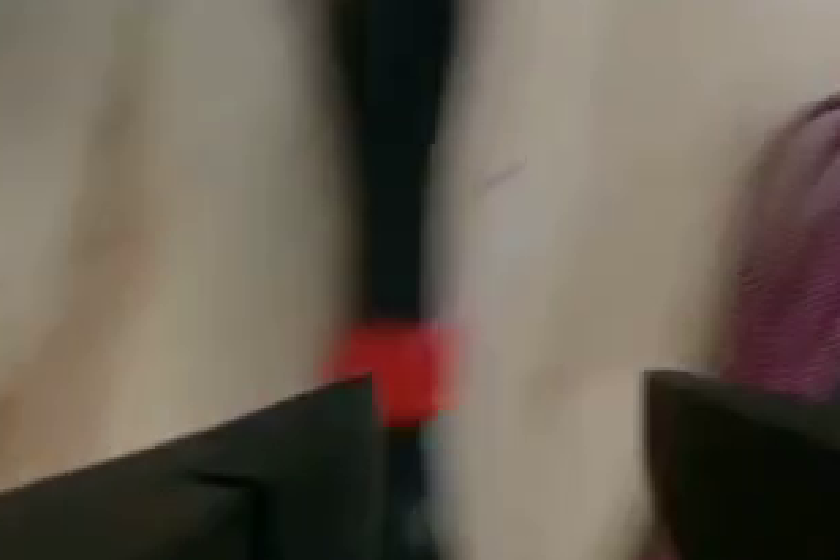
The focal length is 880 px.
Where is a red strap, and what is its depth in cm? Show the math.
Position in the image: (395, 352)
Edge pixels: (330, 375), (447, 375)
Size in the image = 447 - 330 = 117 px
Physical size: about 2.2 cm
Distance = focal length * physical size / size in the image = 880 * 2.2 / 117 = 16.5 cm
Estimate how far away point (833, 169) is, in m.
0.192
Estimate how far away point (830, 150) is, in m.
0.195
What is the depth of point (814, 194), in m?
0.193
